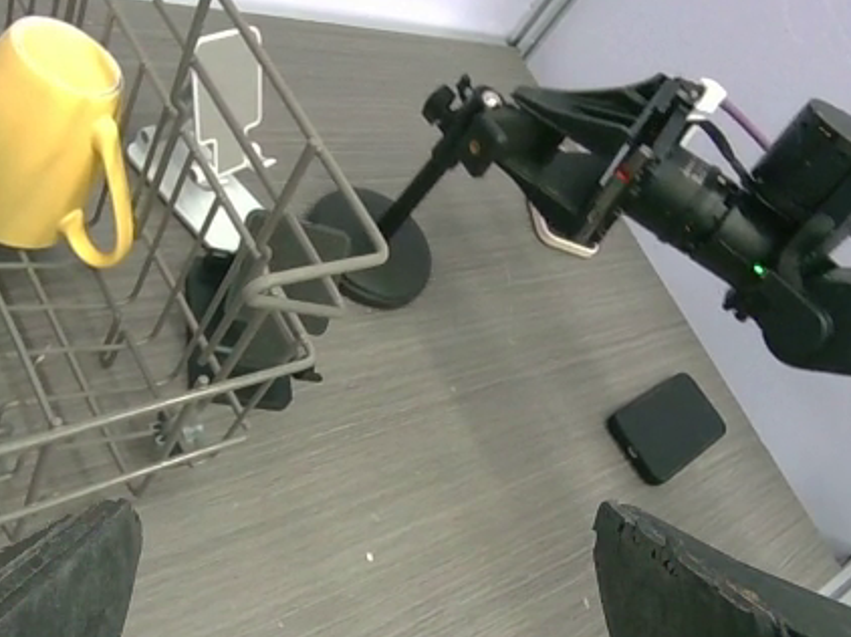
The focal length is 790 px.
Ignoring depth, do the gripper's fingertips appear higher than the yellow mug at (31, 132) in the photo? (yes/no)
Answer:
No
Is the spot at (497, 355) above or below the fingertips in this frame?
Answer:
Above
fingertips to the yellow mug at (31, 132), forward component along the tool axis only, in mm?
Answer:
275
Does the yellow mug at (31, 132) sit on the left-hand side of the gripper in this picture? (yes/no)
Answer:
Yes
